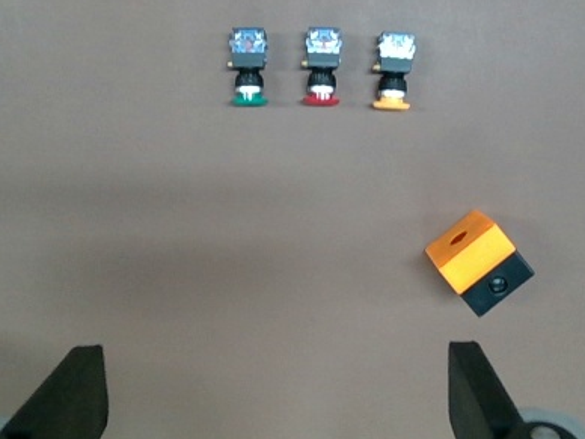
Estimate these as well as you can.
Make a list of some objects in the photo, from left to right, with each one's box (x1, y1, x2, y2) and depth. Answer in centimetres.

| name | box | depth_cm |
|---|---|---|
| small toy figure | [228, 27, 267, 107] | 59.6 |
| small toy figure | [302, 27, 342, 106] | 59.6 |
| small toy figure | [372, 32, 416, 112] | 59.5 |
| yellow and black block | [425, 211, 534, 315] | 56.5 |

